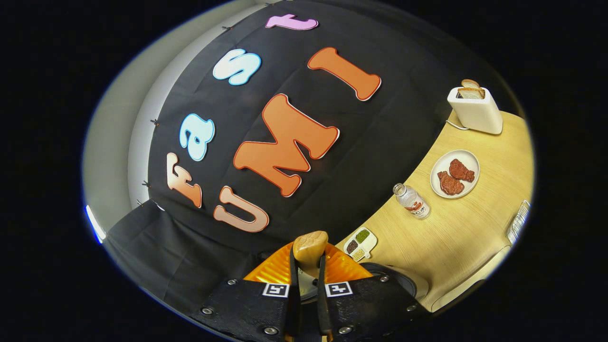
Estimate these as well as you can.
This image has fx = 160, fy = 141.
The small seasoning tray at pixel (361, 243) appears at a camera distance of 22in.
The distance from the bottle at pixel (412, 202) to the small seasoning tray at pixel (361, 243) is 13in.
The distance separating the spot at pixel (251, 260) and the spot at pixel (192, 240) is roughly 15in.
